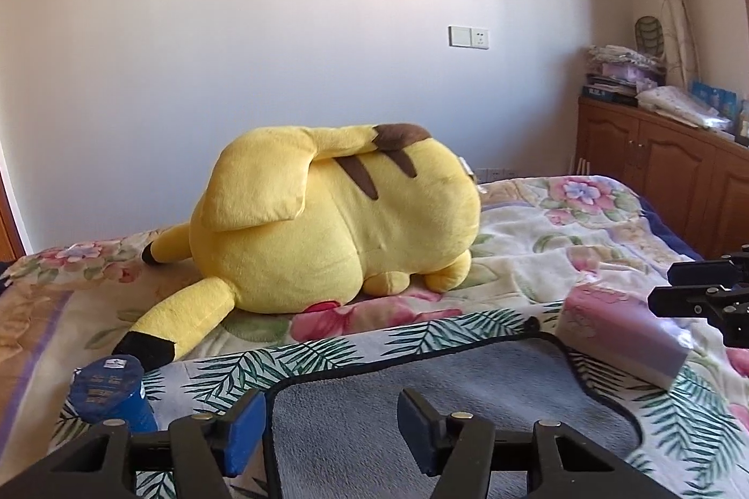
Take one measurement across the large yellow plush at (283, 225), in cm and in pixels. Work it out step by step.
Physical span ≈ 21.7 cm
Edges: (258, 128), (306, 309)
Span in pixels = √((306 - 258)² + (309 - 128)²) = 187 px
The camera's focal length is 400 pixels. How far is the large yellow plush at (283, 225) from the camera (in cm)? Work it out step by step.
Distance = focal length · physical span / span in pixels = 400 · 21.7 / 187 = 46.4 cm
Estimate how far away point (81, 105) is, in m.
1.084
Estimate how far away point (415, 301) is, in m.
0.486
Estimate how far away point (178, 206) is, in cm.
137.1
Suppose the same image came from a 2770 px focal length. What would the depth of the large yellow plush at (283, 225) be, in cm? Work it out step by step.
Distance = focal length · physical span / span in pixels = 2770 · 21.7 / 187 = 321.4 cm
